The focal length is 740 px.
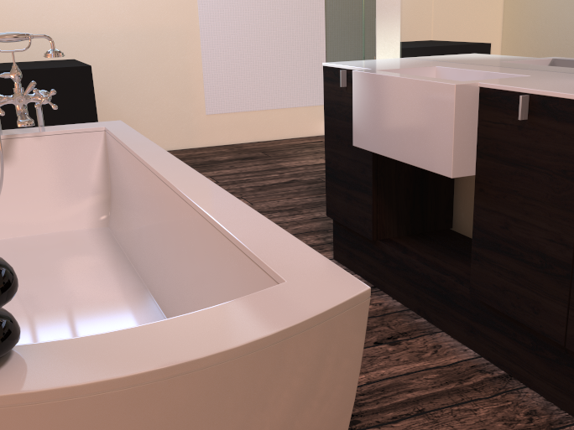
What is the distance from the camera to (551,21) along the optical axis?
2.30 meters

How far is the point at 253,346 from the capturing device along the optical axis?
965mm

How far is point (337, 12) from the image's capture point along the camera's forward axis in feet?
19.5

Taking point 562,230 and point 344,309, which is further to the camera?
point 562,230

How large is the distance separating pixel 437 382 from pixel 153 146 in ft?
3.74

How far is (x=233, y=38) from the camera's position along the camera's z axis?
5.91m

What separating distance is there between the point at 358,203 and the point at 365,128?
1.32ft

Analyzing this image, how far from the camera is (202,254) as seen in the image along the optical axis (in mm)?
1645

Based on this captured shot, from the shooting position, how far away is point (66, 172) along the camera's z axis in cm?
279

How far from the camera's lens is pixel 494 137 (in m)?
2.05

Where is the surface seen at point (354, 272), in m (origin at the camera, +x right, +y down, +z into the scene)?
(0.28, 0.24, 3.08)

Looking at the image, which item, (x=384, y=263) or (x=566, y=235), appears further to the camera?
(x=384, y=263)

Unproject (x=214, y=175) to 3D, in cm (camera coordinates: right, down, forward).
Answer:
(-49, -26, 499)

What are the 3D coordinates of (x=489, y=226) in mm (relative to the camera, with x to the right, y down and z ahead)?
(581, 34, 2133)

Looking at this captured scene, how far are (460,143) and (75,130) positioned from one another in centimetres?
146

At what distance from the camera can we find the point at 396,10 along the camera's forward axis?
3144 millimetres

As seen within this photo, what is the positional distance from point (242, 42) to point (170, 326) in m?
5.17

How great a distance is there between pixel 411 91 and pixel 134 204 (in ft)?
3.10

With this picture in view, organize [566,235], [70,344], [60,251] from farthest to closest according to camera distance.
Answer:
[60,251], [566,235], [70,344]

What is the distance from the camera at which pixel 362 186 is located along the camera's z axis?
283cm

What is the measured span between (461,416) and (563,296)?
424mm

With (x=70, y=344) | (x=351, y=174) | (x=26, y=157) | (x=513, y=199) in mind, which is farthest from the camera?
(x=351, y=174)

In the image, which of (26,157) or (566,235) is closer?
(566,235)
